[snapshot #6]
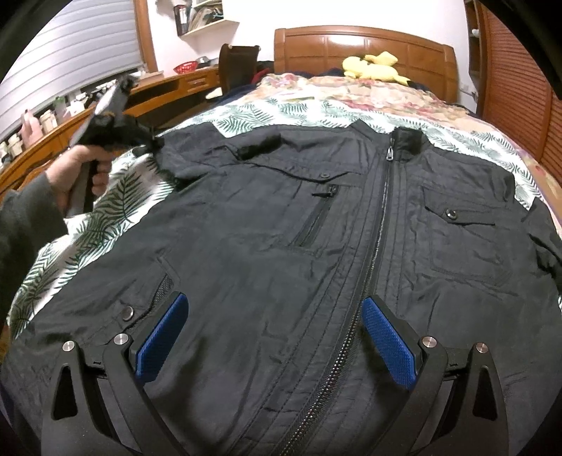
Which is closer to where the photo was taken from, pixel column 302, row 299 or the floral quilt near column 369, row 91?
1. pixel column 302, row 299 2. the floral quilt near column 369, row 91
1.
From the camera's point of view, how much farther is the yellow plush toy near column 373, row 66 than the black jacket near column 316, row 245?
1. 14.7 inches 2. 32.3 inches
2.
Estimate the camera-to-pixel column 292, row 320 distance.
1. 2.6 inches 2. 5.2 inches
2.
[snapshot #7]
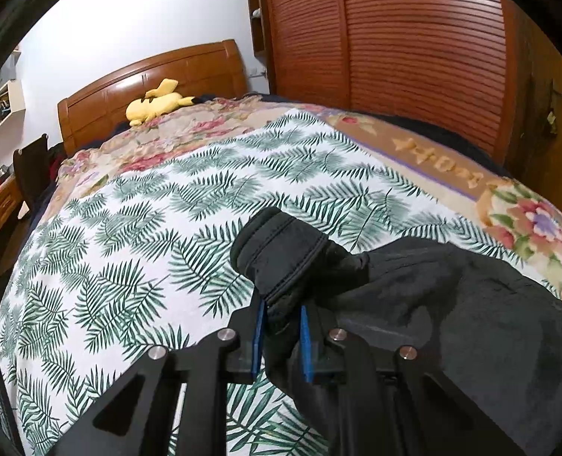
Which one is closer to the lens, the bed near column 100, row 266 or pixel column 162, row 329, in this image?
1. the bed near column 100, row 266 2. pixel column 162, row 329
2.
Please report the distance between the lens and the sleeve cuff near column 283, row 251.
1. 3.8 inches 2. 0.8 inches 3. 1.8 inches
1.
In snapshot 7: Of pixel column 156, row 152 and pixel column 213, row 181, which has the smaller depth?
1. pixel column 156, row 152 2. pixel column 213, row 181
2.
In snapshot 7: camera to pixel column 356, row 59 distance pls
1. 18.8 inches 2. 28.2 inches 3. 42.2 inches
2.
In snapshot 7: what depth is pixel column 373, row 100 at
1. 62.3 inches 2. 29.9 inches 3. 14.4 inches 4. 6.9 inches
2.
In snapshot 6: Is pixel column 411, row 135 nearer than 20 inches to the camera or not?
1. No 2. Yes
2.
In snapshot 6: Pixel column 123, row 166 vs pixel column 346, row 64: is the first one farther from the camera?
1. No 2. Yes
1.
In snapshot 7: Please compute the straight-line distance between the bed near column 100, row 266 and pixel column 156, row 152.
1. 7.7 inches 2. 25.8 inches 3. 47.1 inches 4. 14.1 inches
2.
